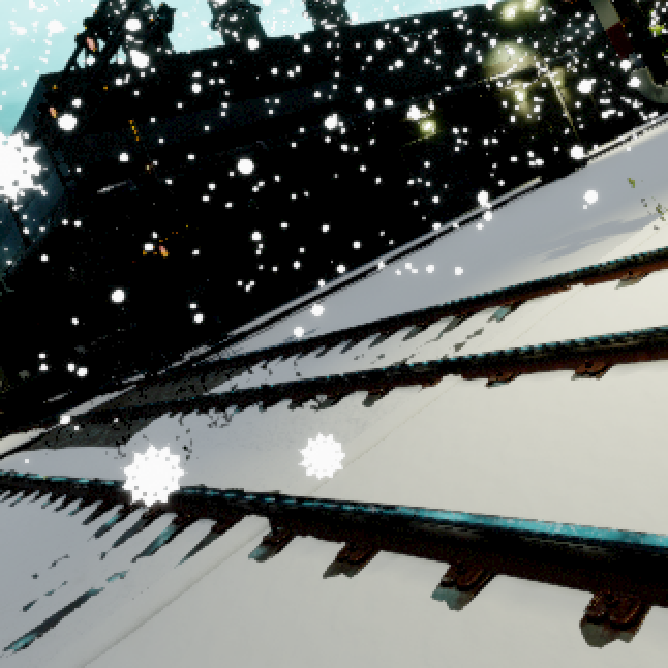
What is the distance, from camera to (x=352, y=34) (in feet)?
100

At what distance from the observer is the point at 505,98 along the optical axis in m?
36.6

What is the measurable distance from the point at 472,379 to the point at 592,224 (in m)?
8.36

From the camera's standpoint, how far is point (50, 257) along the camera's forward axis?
27170mm

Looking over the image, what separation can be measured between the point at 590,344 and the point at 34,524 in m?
7.06

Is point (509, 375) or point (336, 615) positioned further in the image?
point (509, 375)

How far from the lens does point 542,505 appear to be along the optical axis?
3.25 meters

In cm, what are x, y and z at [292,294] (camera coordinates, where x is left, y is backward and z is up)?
(160, -2763, 182)

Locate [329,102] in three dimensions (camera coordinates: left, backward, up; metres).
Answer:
(0.18, -29.44, 10.83)

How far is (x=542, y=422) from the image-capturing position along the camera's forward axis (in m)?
4.09

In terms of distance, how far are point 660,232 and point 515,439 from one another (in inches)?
195

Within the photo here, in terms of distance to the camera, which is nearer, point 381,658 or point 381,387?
point 381,658

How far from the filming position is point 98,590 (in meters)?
5.36

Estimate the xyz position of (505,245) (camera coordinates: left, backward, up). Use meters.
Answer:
(-4.17, -15.53, 2.19)

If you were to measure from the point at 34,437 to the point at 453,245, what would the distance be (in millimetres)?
13153

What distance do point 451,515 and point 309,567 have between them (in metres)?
1.03

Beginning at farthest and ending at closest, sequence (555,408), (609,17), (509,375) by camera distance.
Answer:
(609,17), (509,375), (555,408)

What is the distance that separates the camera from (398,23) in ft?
106

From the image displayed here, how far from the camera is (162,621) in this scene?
4.13 m

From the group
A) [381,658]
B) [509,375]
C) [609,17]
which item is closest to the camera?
[381,658]

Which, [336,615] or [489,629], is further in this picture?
[336,615]

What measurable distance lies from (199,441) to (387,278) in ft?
40.0

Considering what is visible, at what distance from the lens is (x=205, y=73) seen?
1040 inches
